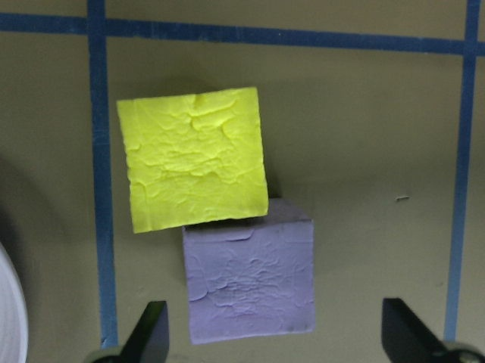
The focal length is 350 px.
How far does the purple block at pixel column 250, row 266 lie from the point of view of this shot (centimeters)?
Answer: 16.6 centimeters
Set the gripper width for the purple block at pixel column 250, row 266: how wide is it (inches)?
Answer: 2.4 inches
